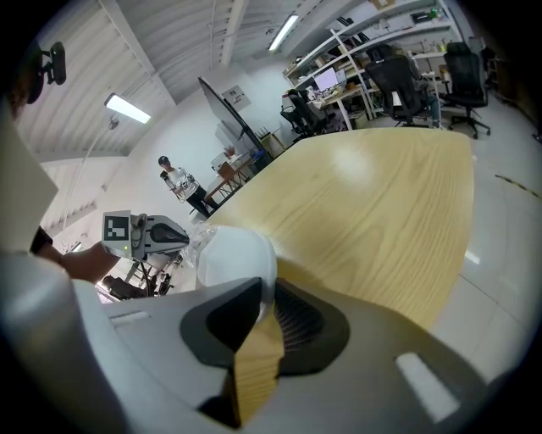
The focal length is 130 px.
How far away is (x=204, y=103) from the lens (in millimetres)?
2308

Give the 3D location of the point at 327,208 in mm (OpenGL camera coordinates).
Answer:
(89, 11, -187)

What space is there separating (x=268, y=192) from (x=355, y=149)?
0.24 metres

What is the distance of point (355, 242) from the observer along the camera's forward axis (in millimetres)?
127

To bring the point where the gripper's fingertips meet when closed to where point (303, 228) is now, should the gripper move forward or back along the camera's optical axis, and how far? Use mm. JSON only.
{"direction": "forward", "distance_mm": 82}

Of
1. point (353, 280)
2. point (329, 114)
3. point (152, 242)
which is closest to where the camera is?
point (353, 280)

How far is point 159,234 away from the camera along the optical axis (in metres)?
0.26

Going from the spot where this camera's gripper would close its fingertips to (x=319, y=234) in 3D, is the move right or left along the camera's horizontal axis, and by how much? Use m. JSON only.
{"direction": "right", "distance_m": 0.074}

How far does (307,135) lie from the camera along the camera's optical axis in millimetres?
3109

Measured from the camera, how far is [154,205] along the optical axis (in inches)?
103.55

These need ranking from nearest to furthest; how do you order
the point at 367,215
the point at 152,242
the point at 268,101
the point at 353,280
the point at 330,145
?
the point at 353,280 < the point at 367,215 < the point at 152,242 < the point at 330,145 < the point at 268,101

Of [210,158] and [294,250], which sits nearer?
[294,250]

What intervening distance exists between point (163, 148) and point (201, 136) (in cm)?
98.2

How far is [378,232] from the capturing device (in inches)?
4.56

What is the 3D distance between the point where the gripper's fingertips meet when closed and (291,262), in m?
0.07

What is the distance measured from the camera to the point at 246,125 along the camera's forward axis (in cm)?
119.5

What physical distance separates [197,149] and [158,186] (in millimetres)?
1345

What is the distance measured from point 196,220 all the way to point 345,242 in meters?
3.16

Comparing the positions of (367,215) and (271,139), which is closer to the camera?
(367,215)

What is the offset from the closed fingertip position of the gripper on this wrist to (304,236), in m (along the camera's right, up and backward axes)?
(0.056, 0.022, -0.070)

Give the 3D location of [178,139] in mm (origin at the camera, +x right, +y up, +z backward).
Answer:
(-2158, 1786, -2390)

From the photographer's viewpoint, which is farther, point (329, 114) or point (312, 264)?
point (329, 114)

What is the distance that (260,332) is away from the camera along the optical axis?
0.373 ft

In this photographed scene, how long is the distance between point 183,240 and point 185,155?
328.3 centimetres

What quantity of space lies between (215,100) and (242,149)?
1.31 meters

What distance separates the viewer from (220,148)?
2830mm

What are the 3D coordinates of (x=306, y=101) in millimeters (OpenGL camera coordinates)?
(653, 1993, -1764)
